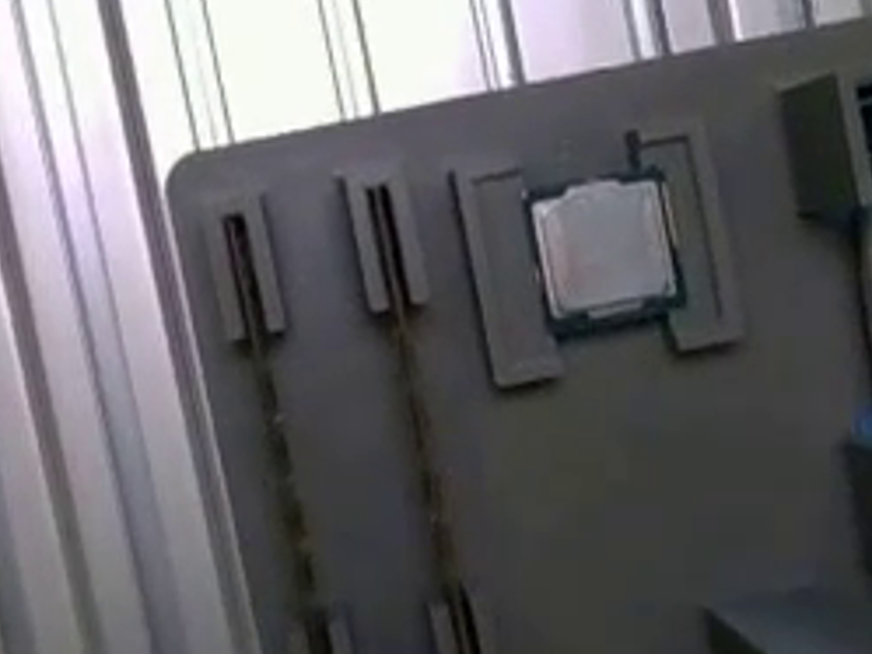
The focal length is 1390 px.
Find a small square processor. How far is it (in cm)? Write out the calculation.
Pixel: (604, 246)
Edges: (593, 180), (616, 321)
Size in pixels = sqrt((616 - 593)**2 + (321 - 180)**2) = 143 px
True size ~ 3.6 cm
Distance = focal length * true size / size in pixels = 1390 * 3.6 / 143 = 35.0 cm
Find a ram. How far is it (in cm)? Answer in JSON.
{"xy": [425, 459], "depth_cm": 35.9}
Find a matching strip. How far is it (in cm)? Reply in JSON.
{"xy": [292, 498], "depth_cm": 36.0}
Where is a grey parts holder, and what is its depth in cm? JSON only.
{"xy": [653, 550], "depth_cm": 36.2}
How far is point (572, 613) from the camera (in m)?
0.363
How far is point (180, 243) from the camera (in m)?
0.359
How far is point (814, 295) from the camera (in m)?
0.359
